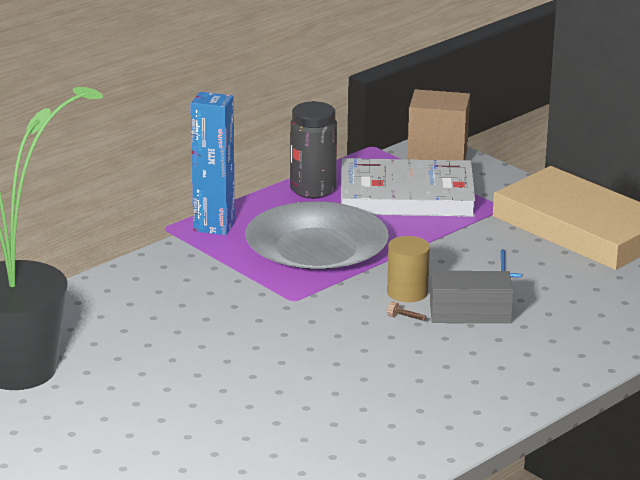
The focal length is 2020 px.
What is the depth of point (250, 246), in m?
2.601
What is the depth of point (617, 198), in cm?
270.5
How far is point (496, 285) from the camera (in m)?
2.469
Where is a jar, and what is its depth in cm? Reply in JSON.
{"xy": [313, 149], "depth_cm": 273.0}
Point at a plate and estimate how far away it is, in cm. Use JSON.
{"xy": [316, 235], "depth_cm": 266.9}
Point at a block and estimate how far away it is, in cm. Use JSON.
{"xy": [471, 297], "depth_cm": 246.5}
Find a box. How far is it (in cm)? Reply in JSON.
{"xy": [573, 215], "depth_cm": 266.0}
